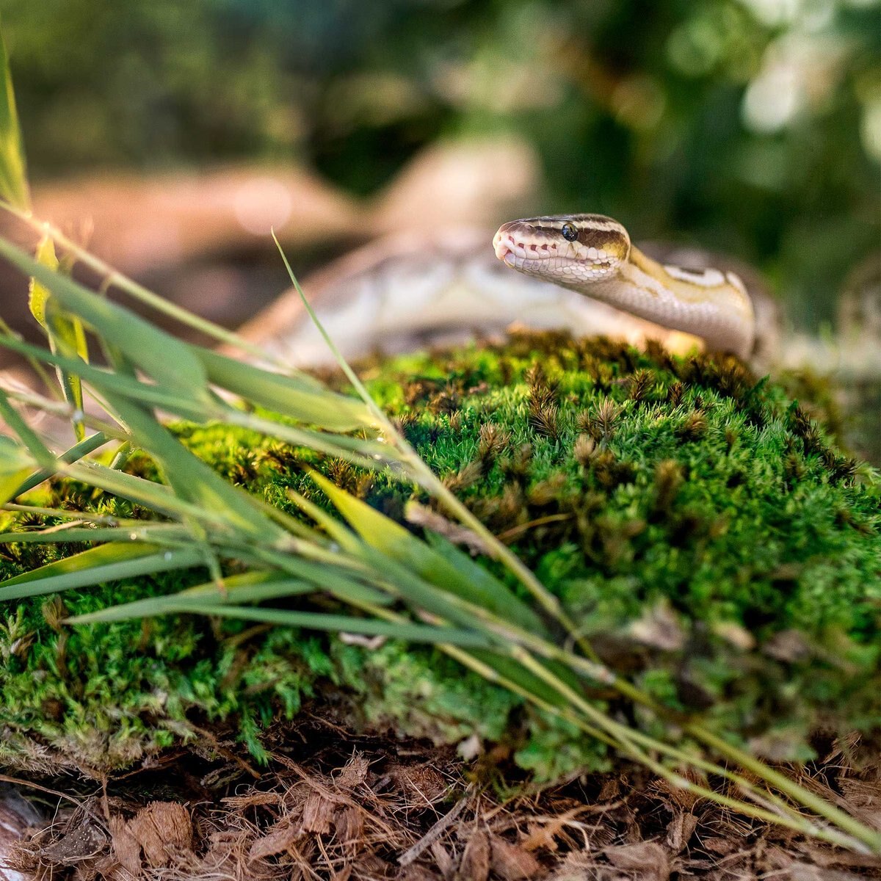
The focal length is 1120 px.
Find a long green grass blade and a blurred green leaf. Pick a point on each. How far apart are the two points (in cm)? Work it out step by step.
Long green grass blade: pixel (338, 624), depth ≈ 26.8 cm
Blurred green leaf: pixel (429, 559), depth ≈ 27.2 cm
Offset in the image plane ≈ 2.7 cm
Depth offset = 27.2 - 26.8 = 0.4 cm
Distance = sqrt(offset in the image plane^2 + depth offset^2) = sqrt(2.7^2 + 0.4^2) = 2.7 cm
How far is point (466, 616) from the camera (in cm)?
26.4
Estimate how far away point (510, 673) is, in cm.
26.9
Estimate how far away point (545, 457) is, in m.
0.308
